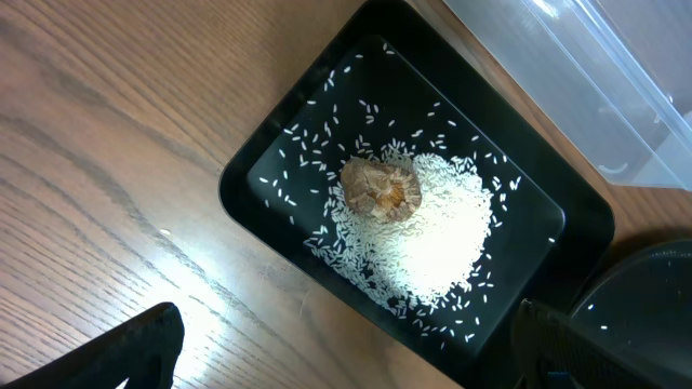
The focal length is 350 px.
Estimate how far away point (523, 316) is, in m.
0.089
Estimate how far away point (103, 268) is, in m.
0.243
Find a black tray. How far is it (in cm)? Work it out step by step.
Position in the image: (404, 79)
Edge pixels: (292, 89), (569, 307)
Apparent size = sqrt((569 - 292)**2 + (307 - 89)**2) = 352 px
Real size ~ 29.1 cm
Depth = focal length * real size / apparent size = 350 * 29.1 / 352 = 28.9 cm
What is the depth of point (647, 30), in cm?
34.0
